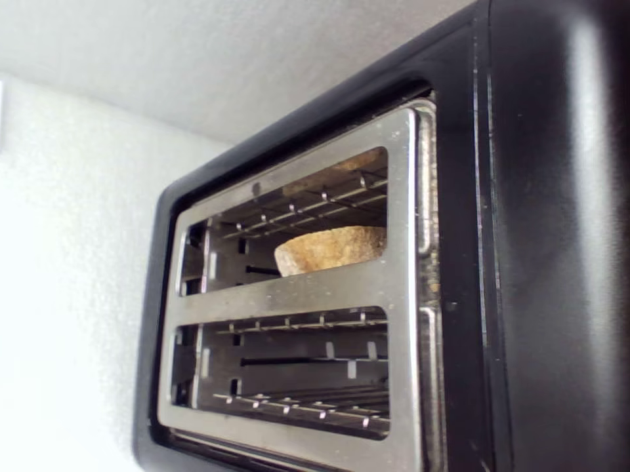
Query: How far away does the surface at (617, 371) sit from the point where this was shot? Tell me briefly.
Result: 167mm.
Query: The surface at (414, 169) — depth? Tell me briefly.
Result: Roughly 250mm from the viewpoint.
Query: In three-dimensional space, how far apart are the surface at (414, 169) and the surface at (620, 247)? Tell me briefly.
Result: Estimated: 104mm.
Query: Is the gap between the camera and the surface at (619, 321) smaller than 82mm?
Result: No.
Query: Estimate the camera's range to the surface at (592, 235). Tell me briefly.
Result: About 179mm.
